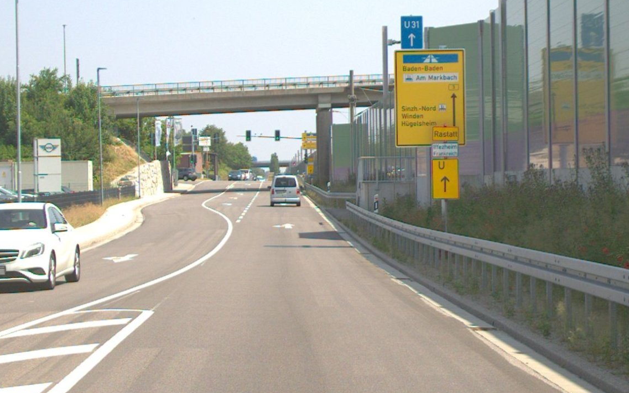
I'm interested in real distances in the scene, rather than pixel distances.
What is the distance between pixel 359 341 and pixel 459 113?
3237cm

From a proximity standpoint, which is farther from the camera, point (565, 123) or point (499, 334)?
point (565, 123)

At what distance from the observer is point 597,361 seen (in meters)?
16.4

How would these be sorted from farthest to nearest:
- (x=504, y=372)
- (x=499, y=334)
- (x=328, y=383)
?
(x=499, y=334) > (x=504, y=372) > (x=328, y=383)

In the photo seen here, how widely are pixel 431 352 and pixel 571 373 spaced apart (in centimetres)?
208

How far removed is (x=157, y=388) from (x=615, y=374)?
3715 mm

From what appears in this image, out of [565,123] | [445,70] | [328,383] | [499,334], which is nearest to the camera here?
[328,383]

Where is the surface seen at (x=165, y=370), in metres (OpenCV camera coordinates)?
(-1.24, 1.44, 15.79)

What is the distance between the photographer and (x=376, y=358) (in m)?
17.1

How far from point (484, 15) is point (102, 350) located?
34418mm

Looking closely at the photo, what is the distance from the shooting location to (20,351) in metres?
18.1

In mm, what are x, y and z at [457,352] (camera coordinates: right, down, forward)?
(1333, 1451, 17658)

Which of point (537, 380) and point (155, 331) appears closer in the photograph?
point (537, 380)

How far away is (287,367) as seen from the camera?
16.1 meters

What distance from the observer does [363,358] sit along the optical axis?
56.0ft

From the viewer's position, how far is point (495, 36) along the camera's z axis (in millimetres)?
56632

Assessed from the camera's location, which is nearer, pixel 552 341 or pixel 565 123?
pixel 552 341

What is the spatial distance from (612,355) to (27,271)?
1640cm

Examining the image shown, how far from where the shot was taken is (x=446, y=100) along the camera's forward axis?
5109 centimetres

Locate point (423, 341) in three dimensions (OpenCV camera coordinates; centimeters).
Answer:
(110, 145, 1913)

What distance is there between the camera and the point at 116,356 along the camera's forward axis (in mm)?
17022

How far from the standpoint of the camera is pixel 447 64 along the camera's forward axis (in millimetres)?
51058

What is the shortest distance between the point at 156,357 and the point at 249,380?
237 cm
